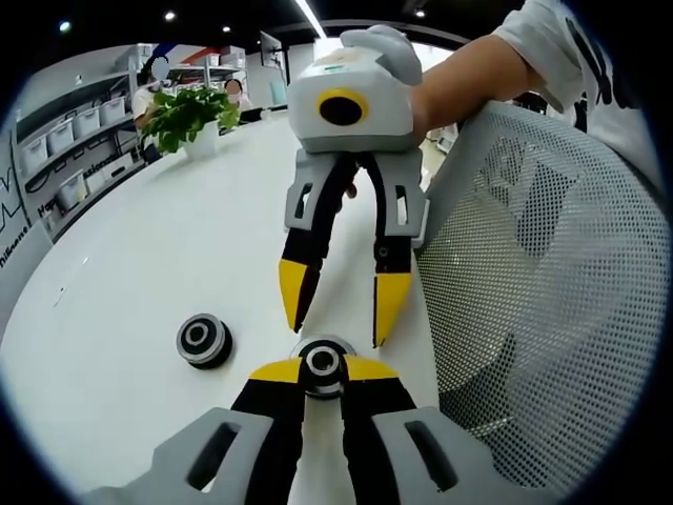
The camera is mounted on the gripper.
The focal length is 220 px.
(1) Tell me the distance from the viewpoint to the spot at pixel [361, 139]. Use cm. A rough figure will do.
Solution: 12 centimeters
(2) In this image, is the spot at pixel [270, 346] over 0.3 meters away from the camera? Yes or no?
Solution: no
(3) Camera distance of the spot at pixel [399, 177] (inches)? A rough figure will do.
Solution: 5 inches
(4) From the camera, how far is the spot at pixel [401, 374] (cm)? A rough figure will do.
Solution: 13 centimeters
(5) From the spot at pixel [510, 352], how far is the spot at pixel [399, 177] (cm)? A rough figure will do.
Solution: 14 centimeters
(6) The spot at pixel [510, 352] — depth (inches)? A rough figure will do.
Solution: 4 inches
